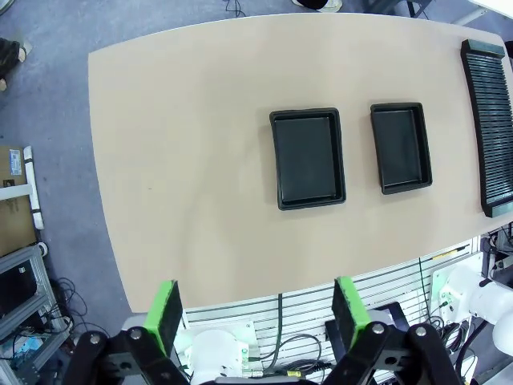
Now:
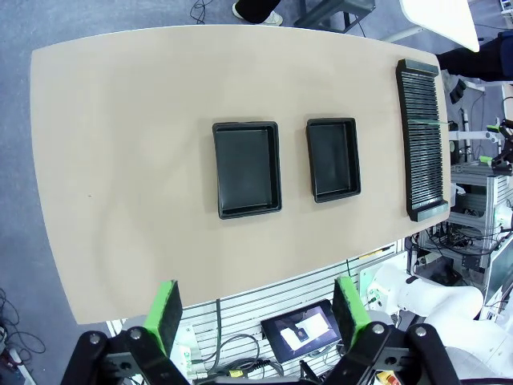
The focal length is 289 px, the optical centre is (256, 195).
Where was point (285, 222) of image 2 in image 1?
[350, 215]
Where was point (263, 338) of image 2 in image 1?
[326, 339]
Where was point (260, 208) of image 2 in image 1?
[323, 199]
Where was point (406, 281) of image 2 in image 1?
[479, 285]
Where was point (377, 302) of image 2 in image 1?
[448, 307]
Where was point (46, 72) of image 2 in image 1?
[102, 72]
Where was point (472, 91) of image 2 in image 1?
out of view
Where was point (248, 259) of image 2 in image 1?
[311, 254]
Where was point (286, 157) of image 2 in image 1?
[350, 146]
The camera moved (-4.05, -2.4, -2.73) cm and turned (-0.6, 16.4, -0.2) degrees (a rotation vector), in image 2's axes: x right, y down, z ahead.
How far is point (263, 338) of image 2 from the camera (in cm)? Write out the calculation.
Match in image 1: (326, 339)
Lens distortion: too large to triangulate
Depth by eye ≈ 84.2 cm
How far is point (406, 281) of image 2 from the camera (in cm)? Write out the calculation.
Match in image 1: (479, 285)
Lens distortion: too large to triangulate
Depth by eye ≈ 84.8 cm
